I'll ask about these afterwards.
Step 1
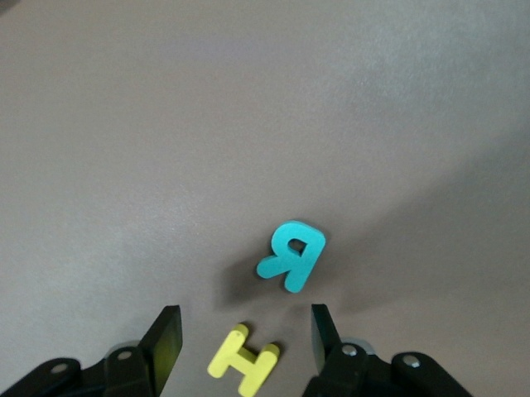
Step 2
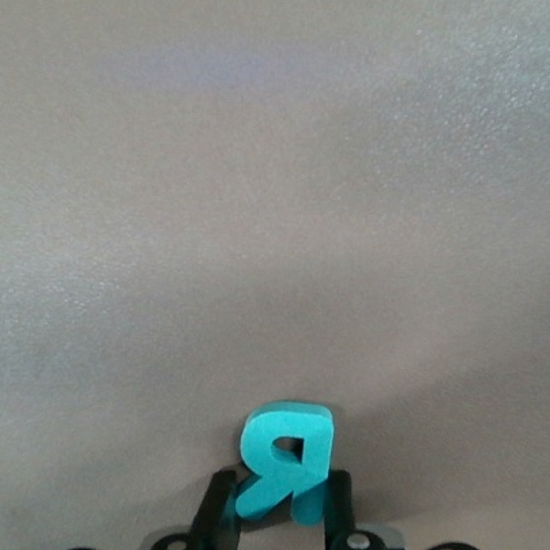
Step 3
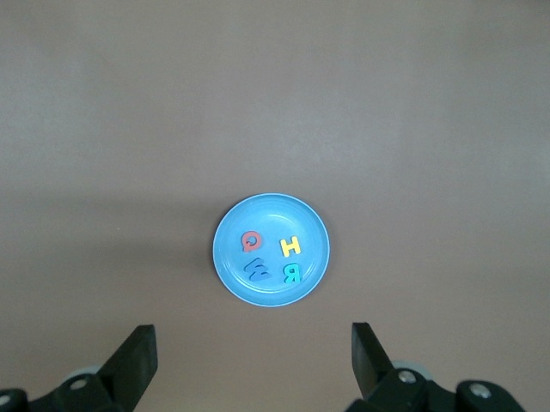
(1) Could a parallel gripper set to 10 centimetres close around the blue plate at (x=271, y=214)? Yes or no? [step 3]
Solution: no
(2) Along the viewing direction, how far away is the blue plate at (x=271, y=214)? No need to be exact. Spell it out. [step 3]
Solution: fifty-seven centimetres
